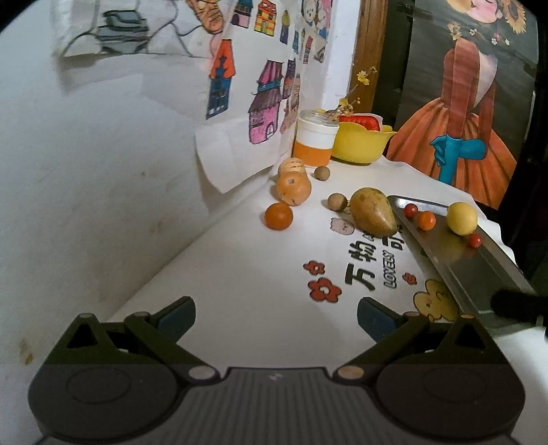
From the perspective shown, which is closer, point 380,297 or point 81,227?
point 81,227

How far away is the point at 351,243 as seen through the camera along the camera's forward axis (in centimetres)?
28.8

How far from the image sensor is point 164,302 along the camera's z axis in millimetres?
177

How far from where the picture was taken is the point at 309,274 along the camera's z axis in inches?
9.26

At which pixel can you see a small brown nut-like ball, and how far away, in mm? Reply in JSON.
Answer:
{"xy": [337, 201], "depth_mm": 343}

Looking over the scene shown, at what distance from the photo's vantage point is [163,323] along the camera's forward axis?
99mm

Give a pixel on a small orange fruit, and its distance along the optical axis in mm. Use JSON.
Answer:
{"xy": [425, 220], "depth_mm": 332}

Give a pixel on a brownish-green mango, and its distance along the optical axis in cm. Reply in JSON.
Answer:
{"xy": [373, 215], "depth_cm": 29.1}

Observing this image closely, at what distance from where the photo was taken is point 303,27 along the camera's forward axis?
0.32 metres

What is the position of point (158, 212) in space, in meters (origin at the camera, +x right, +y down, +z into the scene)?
(-0.096, -0.021, 0.192)

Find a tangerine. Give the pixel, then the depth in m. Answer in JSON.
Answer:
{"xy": [278, 215], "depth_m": 0.280}

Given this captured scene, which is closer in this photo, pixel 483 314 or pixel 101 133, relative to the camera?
pixel 101 133

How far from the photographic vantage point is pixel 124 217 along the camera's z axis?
6.19 inches

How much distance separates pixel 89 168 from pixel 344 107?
49.2 centimetres

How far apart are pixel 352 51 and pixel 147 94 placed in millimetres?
679

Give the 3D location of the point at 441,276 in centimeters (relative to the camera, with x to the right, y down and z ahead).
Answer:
(18.2, 4.3, 23.6)

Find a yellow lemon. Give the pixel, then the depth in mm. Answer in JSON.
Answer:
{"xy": [462, 218], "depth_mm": 328}

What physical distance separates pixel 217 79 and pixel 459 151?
3.195 feet

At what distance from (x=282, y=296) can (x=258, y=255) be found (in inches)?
2.16

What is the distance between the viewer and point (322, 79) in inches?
22.96

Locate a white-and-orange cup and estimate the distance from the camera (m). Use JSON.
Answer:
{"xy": [315, 142], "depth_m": 0.462}

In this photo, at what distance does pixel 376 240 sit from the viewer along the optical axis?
304mm
